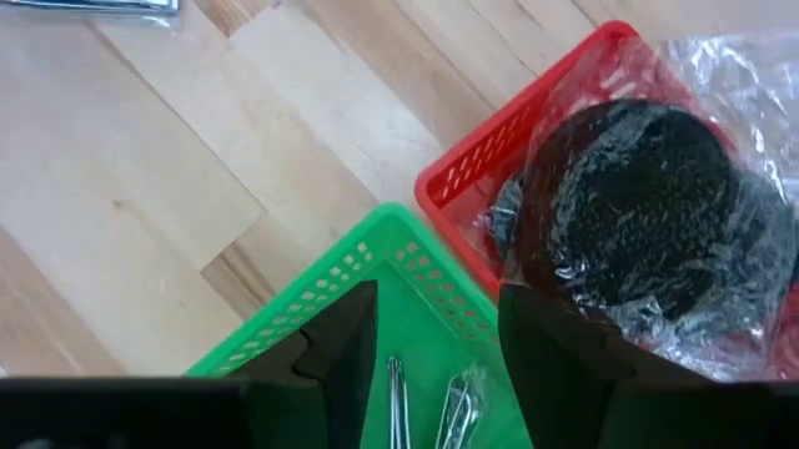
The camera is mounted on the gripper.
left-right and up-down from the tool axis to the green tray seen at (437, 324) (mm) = right by 7; down by 60
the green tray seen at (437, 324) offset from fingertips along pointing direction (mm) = 73
